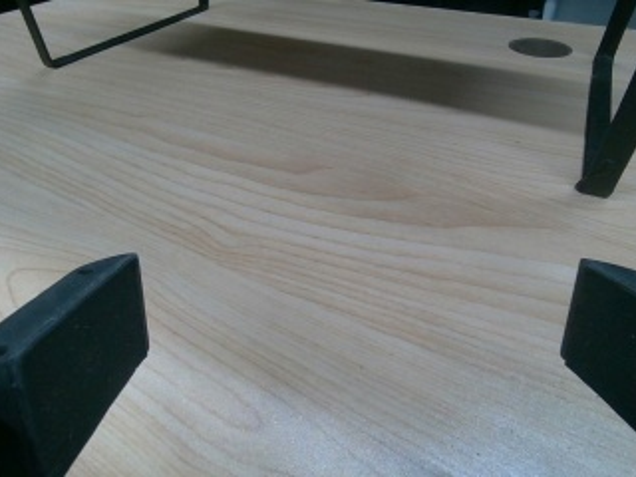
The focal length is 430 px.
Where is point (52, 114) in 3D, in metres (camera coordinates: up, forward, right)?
(0.072, 0.245, -0.153)

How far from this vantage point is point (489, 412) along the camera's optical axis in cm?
11.3

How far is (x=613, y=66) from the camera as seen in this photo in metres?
0.281

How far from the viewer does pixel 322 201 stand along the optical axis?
0.180 m

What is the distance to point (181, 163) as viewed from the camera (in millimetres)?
204

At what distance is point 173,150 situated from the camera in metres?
0.213

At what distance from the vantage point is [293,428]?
0.360ft

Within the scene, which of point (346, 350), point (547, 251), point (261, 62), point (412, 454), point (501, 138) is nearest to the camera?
point (412, 454)

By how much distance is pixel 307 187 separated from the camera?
7.39 inches

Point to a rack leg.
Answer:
[617,120]

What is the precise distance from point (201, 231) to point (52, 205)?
0.070 metres

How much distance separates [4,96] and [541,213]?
310 millimetres

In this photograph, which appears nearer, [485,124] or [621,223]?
[621,223]

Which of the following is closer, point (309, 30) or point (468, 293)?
point (468, 293)

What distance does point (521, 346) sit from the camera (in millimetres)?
128

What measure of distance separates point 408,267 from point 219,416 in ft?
0.257

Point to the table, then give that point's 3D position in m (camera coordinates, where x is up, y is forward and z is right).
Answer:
(291, 247), at (-0.003, 0.160, -0.010)

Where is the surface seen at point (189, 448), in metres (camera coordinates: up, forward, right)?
(-0.052, 0.106, -0.032)

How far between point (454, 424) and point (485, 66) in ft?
0.818
